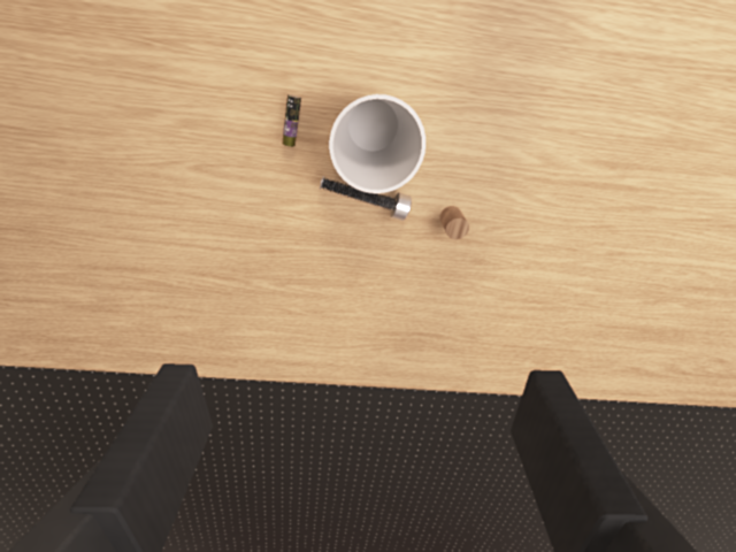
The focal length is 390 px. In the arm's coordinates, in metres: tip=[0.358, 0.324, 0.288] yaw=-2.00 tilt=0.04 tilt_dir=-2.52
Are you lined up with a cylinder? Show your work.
Cylinder: pixel (454, 222)
Where the gripper would land: (354, 121)
Gap right in the picture: about 0.116 m
Gap up in the picture: about -0.102 m
Picture right, in the arm's axes = (cos(yaw), sin(yaw)) = (cos(-2.00), sin(-2.00)) = (-0.416, -0.909)
Picture up, in the arm's axes = (-sin(yaw), cos(yaw)) = (0.909, -0.416)
Move = gap right * picture right + gap up * picture up = 0.116 * (-0.416, -0.909) + (-0.102) * (0.909, -0.416) = (-0.141, -0.063) m
Target = tip + move = (0.358, 0.324) + (-0.141, -0.063) = (0.217, 0.261) m
Length of the move = sqrt((-0.141)^2 + (-0.063)^2) = 0.154 m
Lined up (within 0.02 m)? 0.154 >= 0.02, so no
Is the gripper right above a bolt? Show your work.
Bolt: pixel (377, 199)
Where the gripper would land: (354, 121)
Gap right in the picture: about 0.027 m
Gap up in the picture: about -0.081 m
Picture right, in the arm's axes = (cos(yaw), sin(yaw)) = (cos(-2.00), sin(-2.00)) = (-0.416, -0.909)
Picture up, in the arm's axes = (-sin(yaw), cos(yaw)) = (0.909, -0.416)
Move = gap right * picture right + gap up * picture up = 0.027 * (-0.416, -0.909) + (-0.081) * (0.909, -0.416) = (-0.085, 0.009) m
Target = tip + move = (0.358, 0.324) + (-0.085, 0.009) = (0.273, 0.333) m
Length of the move = sqrt((-0.085)^2 + 0.009^2) = 0.085 m
Lined up (within 0.02 m)? 0.085 >= 0.02, so no
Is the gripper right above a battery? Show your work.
Battery: pixel (291, 120)
Where the gripper would land: (354, 121)
Gap right in the picture: about -0.066 m
Gap up in the picture: about 0.002 m
Picture right, in the arm's axes = (cos(yaw), sin(yaw)) = (cos(-2.00), sin(-2.00)) = (-0.416, -0.909)
Picture up, in the arm's axes = (-sin(yaw), cos(yaw)) = (0.909, -0.416)
Move = gap right * picture right + gap up * picture up = -0.066 * (-0.416, -0.909) + 0.002 * (0.909, -0.416) = (0.029, 0.059) m
Target = tip + move = (0.358, 0.324) + (0.029, 0.059) = (0.387, 0.383) m
Length of the move = sqrt(0.029^2 + 0.059^2) = 0.066 m
Lined up (within 0.02 m)? 0.066 >= 0.02, so no
